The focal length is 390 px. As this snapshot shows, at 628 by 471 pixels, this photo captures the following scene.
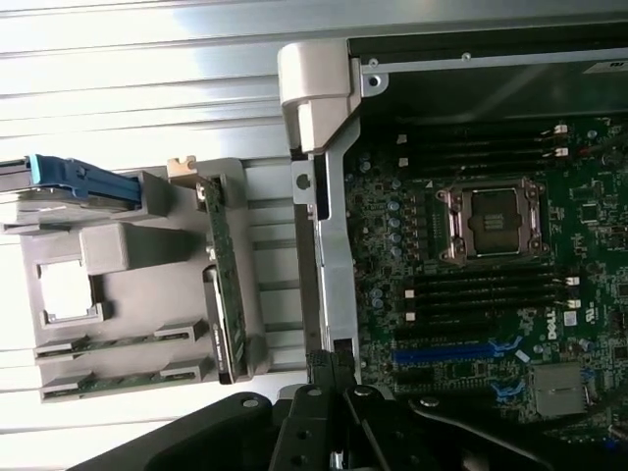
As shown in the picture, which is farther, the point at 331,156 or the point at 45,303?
the point at 45,303

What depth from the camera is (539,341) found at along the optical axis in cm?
35.7

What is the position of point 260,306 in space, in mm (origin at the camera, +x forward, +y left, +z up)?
(368, 50, -63)

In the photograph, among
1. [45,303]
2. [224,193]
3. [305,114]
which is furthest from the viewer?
[45,303]

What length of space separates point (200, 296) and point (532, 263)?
0.31m

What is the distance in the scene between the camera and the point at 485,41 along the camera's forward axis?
0.668ft

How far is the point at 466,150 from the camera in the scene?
1.153 ft

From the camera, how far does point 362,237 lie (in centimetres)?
35.3

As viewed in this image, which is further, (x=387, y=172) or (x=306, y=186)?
(x=387, y=172)

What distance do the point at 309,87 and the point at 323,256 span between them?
89 millimetres

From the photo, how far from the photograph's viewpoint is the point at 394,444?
80 mm

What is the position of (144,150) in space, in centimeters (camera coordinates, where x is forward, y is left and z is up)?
(36.9, 16.1, 8.6)

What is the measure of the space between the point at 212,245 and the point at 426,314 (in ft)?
0.66

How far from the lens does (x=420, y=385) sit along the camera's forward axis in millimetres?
355

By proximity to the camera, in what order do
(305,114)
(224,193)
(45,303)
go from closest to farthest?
(305,114) < (224,193) < (45,303)

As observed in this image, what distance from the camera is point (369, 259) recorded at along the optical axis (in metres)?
0.35

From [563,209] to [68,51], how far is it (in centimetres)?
49.4

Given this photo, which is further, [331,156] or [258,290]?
[258,290]

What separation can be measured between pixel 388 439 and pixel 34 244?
1.304 ft

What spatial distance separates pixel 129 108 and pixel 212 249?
0.19 m

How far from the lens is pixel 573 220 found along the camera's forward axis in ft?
1.17

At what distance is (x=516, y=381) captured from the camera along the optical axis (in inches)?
14.03

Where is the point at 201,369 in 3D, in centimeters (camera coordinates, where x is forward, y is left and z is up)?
(34.6, 10.0, -11.6)
